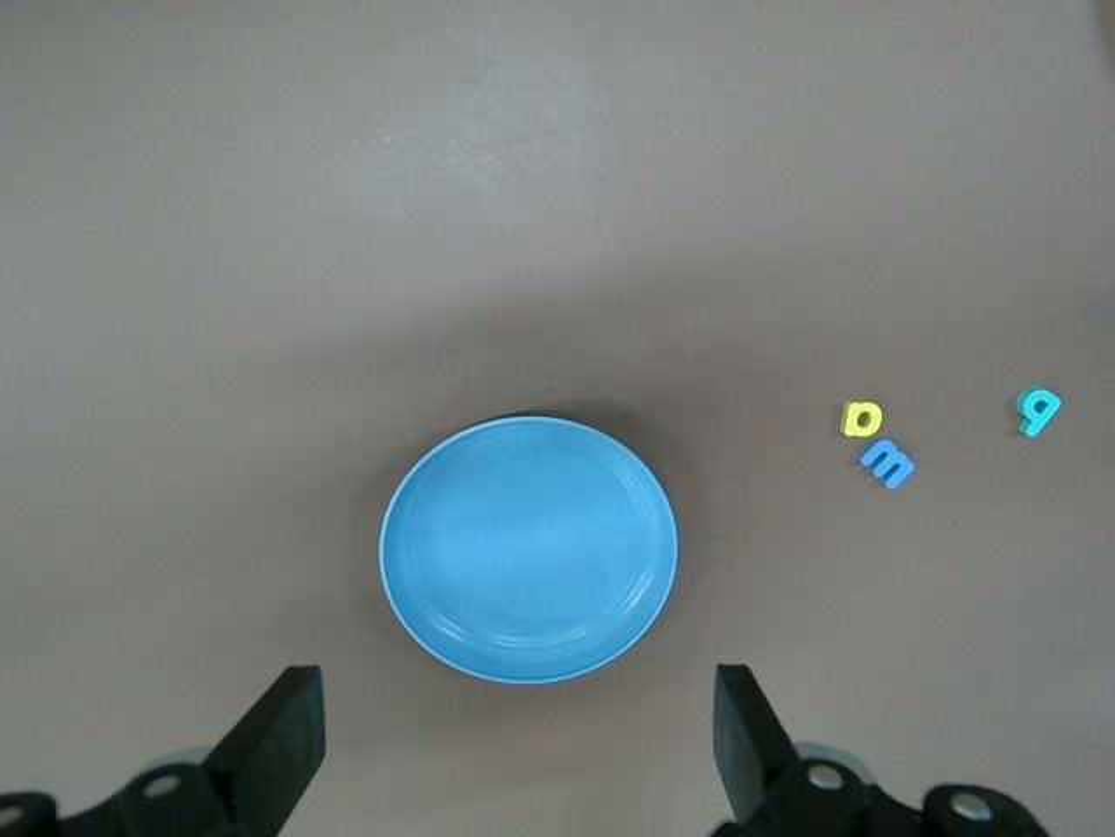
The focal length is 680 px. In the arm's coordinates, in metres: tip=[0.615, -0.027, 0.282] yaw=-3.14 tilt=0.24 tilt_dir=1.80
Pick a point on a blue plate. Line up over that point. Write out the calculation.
Blue plate: at (528, 539)
Spot straight below the gripper: (521, 380)
Error right in the image ≈ 0.001 m
Error up in the image ≈ -0.111 m
Image right, in the arm's axes = (cos(yaw), sin(yaw)) = (cos(-3.14), sin(-3.14)) = (-1.000, -0.002)
Image up, in the arm's axes = (-sin(yaw), cos(yaw)) = (0.002, -1.000)
Move = error right * image right + error up * image up = 0.001 * (-1.000, -0.002) + (-0.111) * (0.002, -1.000) = (-0.001, 0.111) m
New position = tip + move = (0.615, -0.027) + (-0.001, 0.111) = (0.614, 0.084) m
Length of the move = sqrt((-0.001)^2 + 0.111^2) = 0.111 m
Lined up already (within 0.02 m)? 0.111 >= 0.02, so no
